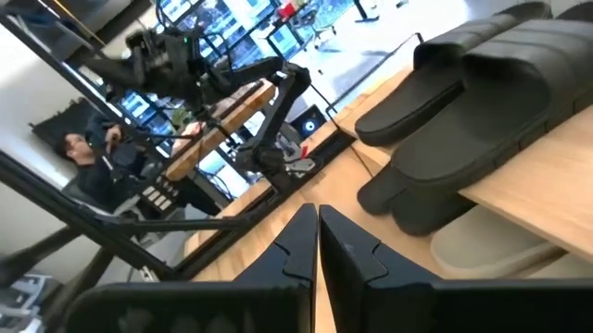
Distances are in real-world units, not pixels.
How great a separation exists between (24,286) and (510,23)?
419.0cm

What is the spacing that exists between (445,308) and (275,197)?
711 millimetres

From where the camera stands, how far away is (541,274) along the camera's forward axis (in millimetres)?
302

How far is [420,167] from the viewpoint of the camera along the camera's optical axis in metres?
0.28

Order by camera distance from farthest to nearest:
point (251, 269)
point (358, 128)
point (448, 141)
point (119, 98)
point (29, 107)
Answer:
point (29, 107)
point (119, 98)
point (358, 128)
point (448, 141)
point (251, 269)

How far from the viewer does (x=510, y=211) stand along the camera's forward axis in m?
0.23

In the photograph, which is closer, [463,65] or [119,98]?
[463,65]

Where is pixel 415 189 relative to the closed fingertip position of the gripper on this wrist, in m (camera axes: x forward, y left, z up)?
(0.166, -0.099, -0.002)

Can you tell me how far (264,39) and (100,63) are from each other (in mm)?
4254

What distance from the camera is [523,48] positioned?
0.859ft

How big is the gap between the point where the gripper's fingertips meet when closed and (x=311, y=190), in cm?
59.7

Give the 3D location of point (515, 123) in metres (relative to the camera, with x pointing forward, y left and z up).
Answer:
(0.258, -0.189, 0.037)

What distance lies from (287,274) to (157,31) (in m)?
0.57

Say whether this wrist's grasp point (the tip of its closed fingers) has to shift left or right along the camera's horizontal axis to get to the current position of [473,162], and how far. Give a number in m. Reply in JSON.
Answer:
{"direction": "right", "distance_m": 0.141}

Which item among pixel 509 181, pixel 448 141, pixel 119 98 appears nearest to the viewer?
pixel 509 181

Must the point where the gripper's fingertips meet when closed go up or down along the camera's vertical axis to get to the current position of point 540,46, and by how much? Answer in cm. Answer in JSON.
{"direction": "up", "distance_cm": 12.0}

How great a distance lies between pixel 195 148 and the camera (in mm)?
1699

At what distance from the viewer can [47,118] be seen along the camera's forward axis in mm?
3566

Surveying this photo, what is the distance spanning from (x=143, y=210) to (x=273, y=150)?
4.854ft

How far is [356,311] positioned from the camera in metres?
0.07

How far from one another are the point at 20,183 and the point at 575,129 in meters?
0.79

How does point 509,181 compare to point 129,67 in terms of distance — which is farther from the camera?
point 129,67

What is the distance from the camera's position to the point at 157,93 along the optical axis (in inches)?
19.43

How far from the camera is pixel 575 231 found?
19.8 centimetres

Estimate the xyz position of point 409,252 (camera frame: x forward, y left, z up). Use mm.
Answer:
(435, -164, -124)

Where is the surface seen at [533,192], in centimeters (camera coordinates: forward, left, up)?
(23.2, -18.5, -2.1)

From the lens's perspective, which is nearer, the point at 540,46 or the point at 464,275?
the point at 540,46
